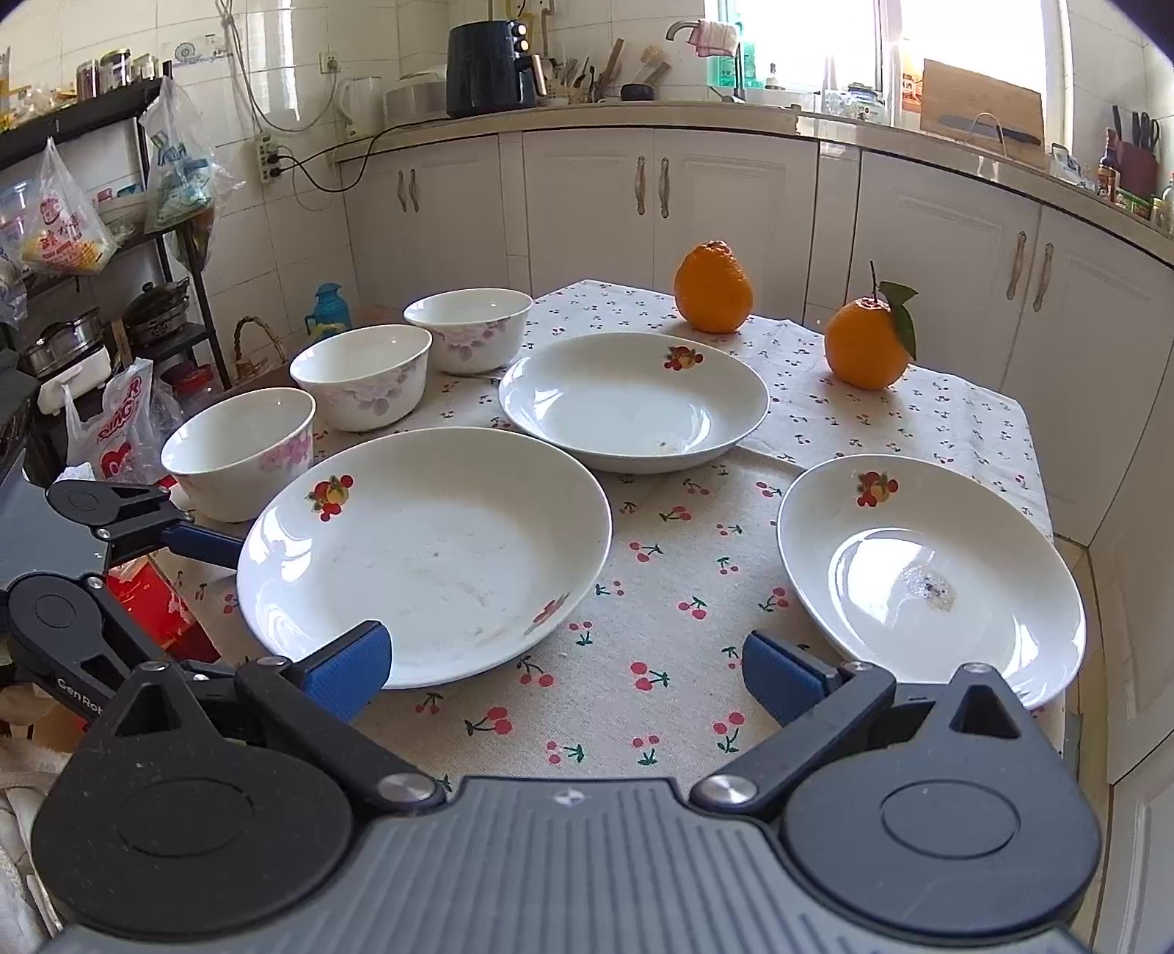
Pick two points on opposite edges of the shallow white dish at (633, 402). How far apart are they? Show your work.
Actual size ≈ 17.5 cm
Edge pixels: (500, 403), (767, 403)
Size in pixels = 767 − 500 = 267 px
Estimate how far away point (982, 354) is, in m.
0.840
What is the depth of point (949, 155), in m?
0.648
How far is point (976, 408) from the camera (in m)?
0.414
